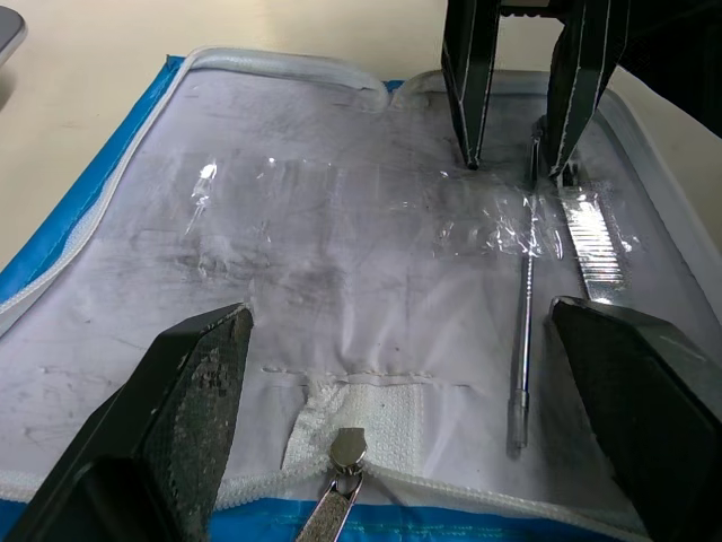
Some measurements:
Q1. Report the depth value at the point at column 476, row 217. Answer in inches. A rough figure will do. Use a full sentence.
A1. Along the camera's viewing axis, the point at column 476, row 217 is 5 inches out.

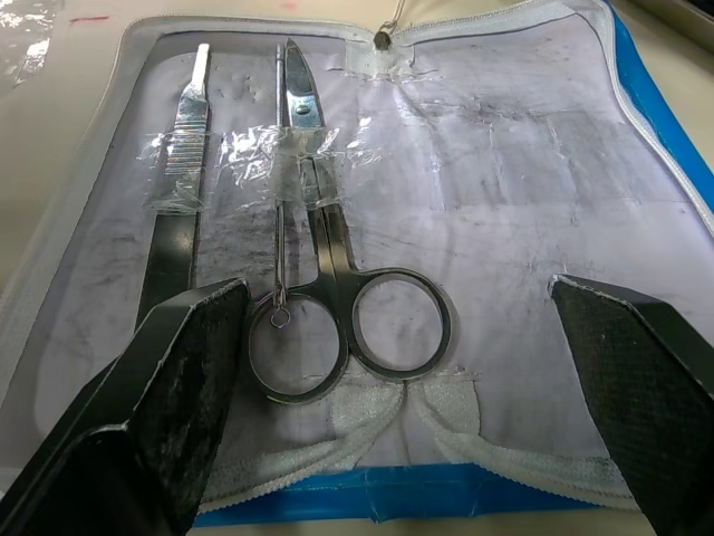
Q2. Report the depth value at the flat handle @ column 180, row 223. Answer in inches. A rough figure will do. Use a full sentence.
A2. Along the camera's viewing axis, the flat handle @ column 180, row 223 is 4 inches out.

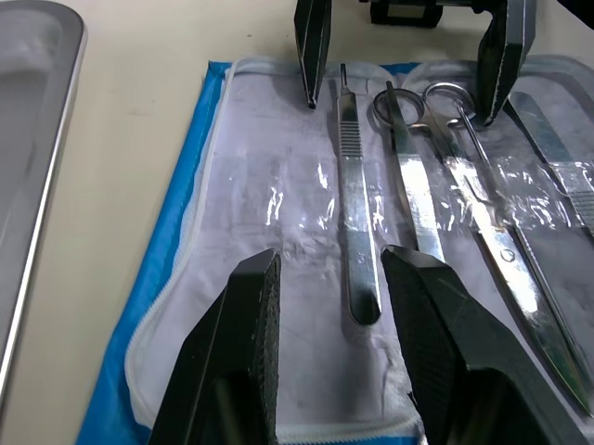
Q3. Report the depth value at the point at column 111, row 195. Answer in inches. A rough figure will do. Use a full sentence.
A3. Along the camera's viewing axis, the point at column 111, row 195 is 6 inches out.

